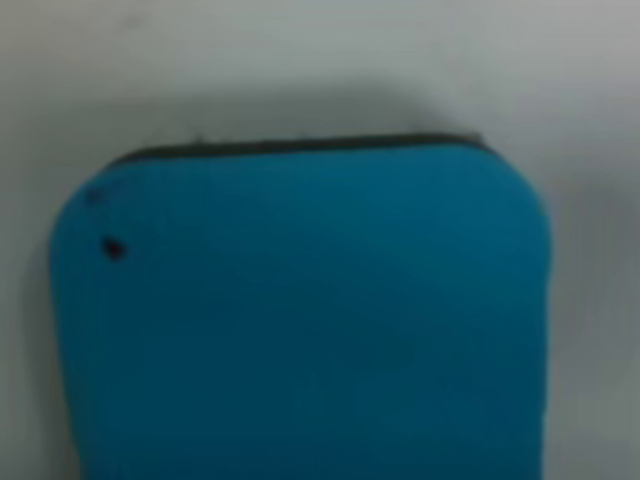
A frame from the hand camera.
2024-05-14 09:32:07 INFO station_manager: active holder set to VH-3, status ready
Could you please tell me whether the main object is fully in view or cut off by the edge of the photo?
It is cut off by the bottom edge of the photo.
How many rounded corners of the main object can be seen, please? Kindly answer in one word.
Two
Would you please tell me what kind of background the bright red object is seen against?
The object is actually blue rather than red, and it is seen against a plain, pale greyish surface.
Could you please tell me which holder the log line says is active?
Holder VH-3
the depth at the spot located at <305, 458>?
12.9 cm
